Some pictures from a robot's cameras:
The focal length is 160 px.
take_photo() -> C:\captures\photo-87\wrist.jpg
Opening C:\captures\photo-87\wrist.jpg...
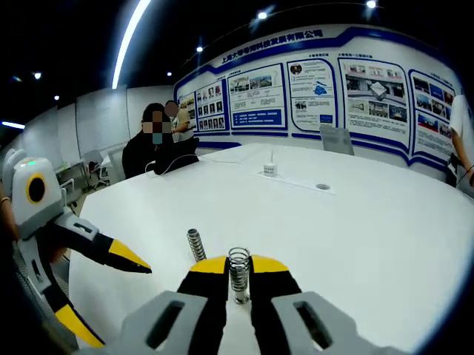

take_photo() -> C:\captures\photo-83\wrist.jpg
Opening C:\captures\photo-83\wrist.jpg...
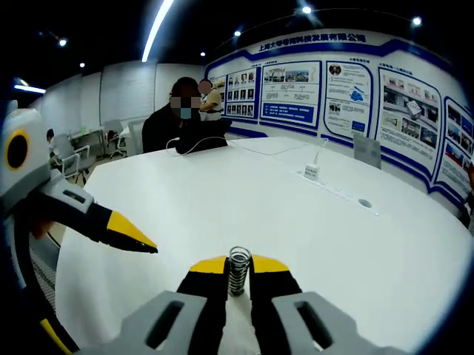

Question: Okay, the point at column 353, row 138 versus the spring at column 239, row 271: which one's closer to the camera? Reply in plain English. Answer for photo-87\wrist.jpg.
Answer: Looks like the spring at column 239, row 271.

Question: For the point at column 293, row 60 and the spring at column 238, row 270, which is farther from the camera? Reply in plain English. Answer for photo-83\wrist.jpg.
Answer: Looks like the point at column 293, row 60.

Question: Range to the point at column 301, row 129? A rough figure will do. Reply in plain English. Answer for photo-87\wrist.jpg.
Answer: Depth: 7 ft.

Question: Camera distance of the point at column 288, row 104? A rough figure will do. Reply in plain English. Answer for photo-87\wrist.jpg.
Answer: The point at column 288, row 104 sits about 6 ft away.

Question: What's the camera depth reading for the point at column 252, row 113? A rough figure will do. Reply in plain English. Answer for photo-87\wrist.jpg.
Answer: Somewhere near 8 ft.

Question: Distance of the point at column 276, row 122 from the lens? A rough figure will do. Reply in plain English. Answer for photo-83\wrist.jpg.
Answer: Somewhere near 8 ft.

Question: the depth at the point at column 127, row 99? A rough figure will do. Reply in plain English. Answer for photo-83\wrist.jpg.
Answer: 10 ft, roughly.

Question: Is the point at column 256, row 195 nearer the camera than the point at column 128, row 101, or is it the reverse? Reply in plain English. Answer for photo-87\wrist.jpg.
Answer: The nearer one is the point at column 256, row 195.

